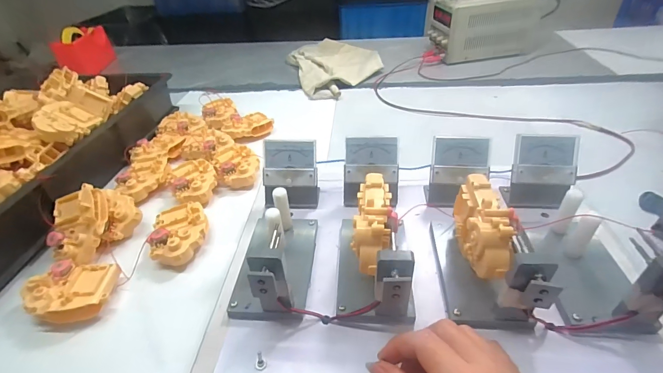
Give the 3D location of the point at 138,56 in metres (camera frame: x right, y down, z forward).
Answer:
(-0.627, -0.423, 1.116)

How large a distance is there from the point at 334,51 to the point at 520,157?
0.826m

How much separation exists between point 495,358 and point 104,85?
759mm

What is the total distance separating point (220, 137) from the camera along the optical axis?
0.633 m

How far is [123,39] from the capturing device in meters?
1.839

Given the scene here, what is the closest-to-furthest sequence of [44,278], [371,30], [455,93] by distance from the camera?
[44,278], [455,93], [371,30]

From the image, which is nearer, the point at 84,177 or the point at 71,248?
the point at 71,248

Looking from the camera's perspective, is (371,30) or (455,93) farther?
(371,30)

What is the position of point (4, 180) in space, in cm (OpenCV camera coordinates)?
(-41.6, -0.8, 43.8)

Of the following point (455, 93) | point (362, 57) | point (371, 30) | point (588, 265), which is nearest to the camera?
point (588, 265)

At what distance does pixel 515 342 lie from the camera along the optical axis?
28.4cm

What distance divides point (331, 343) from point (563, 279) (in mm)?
222

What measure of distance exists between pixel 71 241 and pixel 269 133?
37.5cm

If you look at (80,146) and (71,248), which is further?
(80,146)

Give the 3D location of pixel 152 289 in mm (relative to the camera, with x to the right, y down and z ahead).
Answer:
(-222, 128, 427)

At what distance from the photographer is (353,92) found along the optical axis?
844 millimetres

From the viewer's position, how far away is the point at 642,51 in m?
0.938

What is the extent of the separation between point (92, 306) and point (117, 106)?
41.1cm

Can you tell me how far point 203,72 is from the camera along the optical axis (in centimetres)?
108.0

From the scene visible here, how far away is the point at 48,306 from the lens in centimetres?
36.8

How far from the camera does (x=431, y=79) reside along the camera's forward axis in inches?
35.13

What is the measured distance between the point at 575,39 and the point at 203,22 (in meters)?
1.786

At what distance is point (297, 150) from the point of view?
15.84 inches
